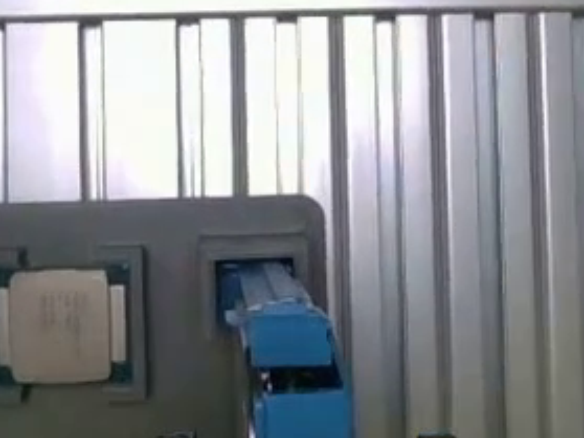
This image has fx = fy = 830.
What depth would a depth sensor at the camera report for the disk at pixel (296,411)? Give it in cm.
17.3 cm
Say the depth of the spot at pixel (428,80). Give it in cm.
33.4 cm
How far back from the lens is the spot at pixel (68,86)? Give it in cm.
32.4 cm
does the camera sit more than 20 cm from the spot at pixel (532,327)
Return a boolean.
true
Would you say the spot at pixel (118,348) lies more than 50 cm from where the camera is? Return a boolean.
false
